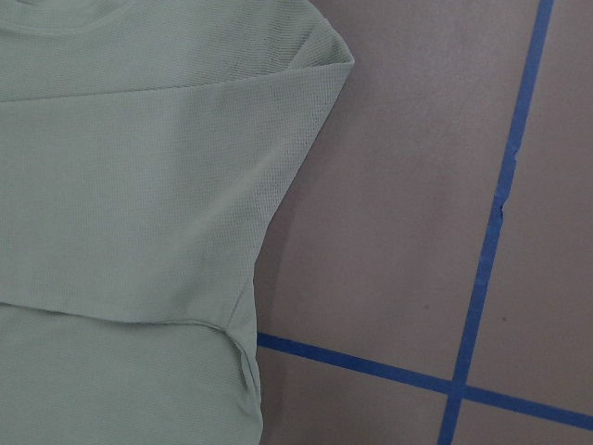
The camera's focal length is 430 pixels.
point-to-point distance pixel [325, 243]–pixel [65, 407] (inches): 8.8
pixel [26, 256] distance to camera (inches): 12.6
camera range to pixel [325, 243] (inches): 12.4
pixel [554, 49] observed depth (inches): 12.3
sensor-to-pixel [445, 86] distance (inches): 12.4
